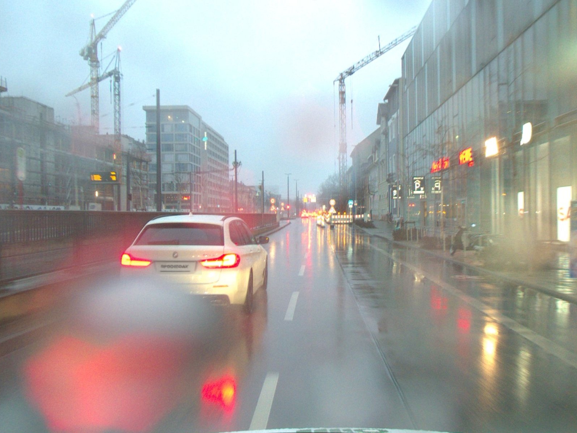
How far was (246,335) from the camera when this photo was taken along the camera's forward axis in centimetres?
731

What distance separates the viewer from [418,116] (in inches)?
2102

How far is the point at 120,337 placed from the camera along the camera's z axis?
7235mm

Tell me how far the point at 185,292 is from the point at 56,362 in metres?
1.60

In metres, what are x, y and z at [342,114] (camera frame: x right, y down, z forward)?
(5.85, -10.57, 63.31)

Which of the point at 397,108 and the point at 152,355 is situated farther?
the point at 397,108

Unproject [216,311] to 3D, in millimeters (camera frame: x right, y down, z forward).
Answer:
(-880, 1114, 7220)

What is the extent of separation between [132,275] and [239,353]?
63.3 inches

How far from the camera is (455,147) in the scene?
2639cm

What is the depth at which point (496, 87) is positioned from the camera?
657 inches

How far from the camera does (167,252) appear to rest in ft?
23.8

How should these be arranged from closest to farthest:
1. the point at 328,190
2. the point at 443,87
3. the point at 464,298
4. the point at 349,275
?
the point at 464,298 < the point at 443,87 < the point at 328,190 < the point at 349,275

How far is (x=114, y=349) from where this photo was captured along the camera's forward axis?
7.11 m

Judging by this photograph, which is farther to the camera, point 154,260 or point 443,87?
point 443,87

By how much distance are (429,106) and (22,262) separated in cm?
4367

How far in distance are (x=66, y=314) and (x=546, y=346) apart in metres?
5.91

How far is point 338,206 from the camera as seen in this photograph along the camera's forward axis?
64.1m

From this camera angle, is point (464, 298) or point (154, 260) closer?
point (154, 260)

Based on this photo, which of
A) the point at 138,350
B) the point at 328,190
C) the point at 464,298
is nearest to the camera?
the point at 138,350

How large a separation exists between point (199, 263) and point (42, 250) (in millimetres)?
2760

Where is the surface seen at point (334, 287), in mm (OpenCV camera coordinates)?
(5079, 7393, 63704)

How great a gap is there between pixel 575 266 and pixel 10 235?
35.2 feet

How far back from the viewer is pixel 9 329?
718 cm
